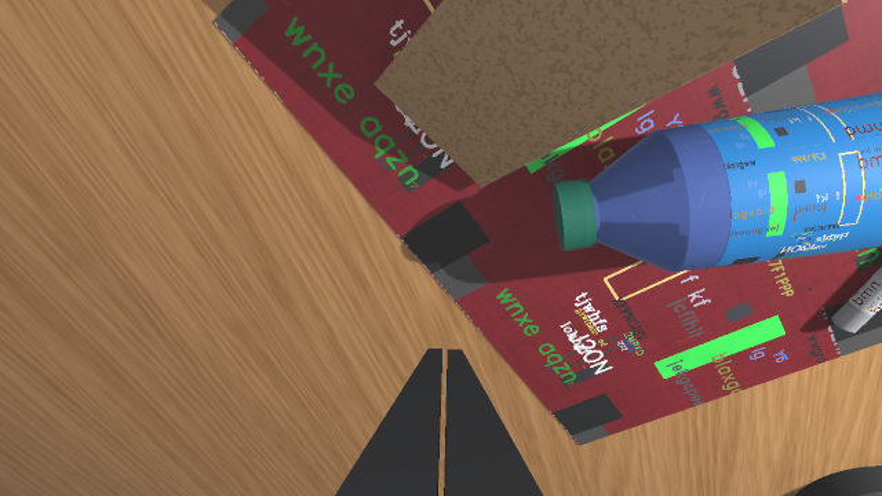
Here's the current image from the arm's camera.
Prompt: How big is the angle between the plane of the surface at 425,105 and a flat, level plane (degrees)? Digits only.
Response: 34

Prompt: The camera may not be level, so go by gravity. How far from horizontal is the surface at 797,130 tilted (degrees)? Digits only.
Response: 67

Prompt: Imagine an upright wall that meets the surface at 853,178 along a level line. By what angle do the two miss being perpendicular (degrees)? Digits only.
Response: 27

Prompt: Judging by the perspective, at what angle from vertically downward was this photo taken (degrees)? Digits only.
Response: 32

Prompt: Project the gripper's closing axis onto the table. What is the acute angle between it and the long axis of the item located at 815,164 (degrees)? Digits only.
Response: 12

